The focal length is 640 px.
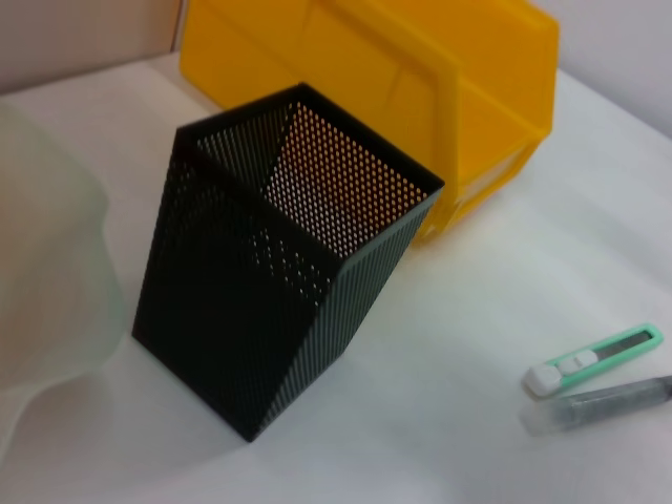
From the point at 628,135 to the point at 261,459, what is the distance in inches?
20.37

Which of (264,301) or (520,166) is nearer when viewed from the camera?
(264,301)

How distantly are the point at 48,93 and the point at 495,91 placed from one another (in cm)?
27.6

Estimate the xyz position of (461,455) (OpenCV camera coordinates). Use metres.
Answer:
(0.060, 0.091, 0.293)

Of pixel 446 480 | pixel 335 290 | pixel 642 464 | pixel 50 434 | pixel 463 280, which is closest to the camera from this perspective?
pixel 335 290

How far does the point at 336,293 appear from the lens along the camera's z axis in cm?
20.8

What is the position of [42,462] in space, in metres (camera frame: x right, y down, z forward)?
(-0.102, 0.074, 0.230)

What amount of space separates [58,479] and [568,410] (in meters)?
0.235

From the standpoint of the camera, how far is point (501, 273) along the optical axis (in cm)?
39.9

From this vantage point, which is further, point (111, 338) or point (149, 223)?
point (149, 223)

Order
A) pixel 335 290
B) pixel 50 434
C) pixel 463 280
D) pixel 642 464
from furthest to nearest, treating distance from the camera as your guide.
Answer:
1. pixel 463 280
2. pixel 642 464
3. pixel 50 434
4. pixel 335 290

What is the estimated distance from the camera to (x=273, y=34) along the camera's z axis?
1.195 feet

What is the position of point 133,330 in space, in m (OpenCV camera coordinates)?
(-0.083, 0.032, 0.273)

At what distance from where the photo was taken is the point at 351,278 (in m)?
0.211

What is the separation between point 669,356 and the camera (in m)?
0.396

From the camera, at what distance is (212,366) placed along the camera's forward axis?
9.89 inches

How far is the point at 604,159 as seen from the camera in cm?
56.5

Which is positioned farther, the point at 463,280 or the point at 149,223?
the point at 463,280

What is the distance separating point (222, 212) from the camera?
0.212 meters

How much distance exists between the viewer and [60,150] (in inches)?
10.54

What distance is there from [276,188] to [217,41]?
15.4 cm

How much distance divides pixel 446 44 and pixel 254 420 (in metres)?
0.295

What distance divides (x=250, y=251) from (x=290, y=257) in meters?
0.017
